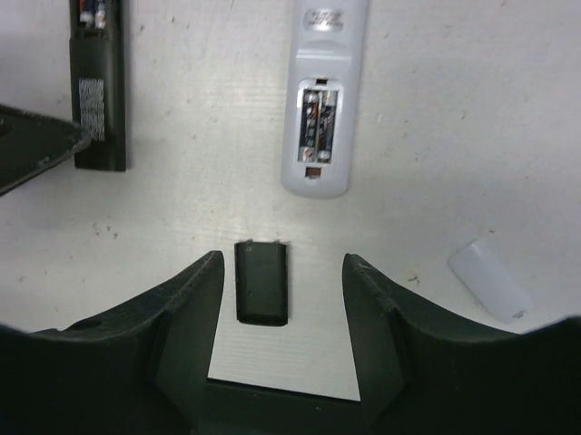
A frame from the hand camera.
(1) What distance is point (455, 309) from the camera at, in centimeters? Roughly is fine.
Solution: around 26cm
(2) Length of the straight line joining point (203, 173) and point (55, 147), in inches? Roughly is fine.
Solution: around 4in
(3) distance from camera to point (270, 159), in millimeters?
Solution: around 252mm
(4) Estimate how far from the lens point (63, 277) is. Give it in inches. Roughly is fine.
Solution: around 12in
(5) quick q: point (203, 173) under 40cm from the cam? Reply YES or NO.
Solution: YES
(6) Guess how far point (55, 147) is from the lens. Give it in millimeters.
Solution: around 186mm
